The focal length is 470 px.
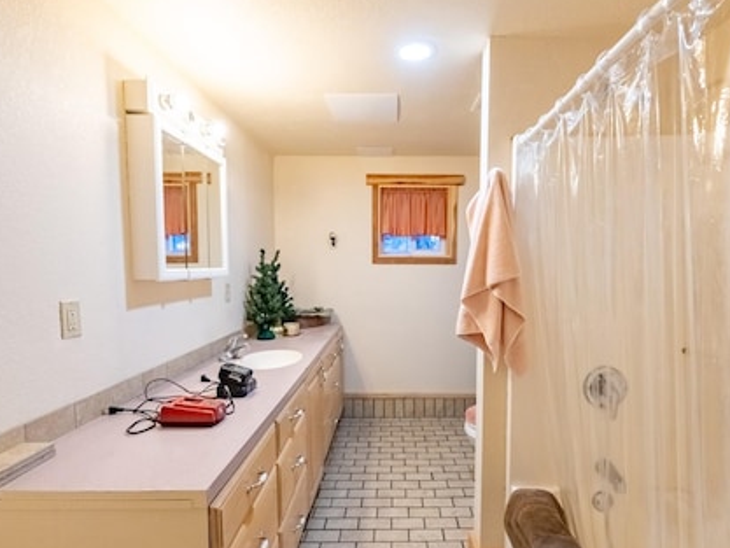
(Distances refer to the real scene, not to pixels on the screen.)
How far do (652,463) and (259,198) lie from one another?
323 centimetres

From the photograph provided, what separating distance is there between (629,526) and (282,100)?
8.25 feet

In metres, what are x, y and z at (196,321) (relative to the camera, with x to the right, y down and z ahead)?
(-0.86, 0.25, 2.46)

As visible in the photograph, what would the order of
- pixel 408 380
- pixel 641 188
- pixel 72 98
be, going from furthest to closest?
pixel 408 380 → pixel 72 98 → pixel 641 188

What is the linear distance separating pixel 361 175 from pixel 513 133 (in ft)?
7.42

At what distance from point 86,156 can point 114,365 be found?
715 mm

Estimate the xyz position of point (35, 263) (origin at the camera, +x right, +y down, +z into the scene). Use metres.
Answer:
(-0.91, -0.03, 1.37)

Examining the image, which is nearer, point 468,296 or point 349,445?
point 468,296

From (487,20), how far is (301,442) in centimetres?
192

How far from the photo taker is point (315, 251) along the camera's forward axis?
414 centimetres

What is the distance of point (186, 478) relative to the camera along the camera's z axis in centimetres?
111

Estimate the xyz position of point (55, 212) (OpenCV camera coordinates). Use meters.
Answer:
(-0.90, -0.18, 1.45)

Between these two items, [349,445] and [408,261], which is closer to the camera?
[349,445]

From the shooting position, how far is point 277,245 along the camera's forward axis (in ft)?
13.6

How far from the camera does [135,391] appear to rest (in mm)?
1822

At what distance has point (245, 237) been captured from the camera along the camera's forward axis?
3.34 metres

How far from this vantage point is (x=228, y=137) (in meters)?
3.01

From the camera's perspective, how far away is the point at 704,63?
867mm

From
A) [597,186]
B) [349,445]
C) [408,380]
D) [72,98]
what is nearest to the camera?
[597,186]

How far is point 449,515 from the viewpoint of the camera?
8.01ft

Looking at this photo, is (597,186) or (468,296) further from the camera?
(468,296)

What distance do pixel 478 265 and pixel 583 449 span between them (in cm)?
76

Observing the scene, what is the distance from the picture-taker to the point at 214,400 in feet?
5.26
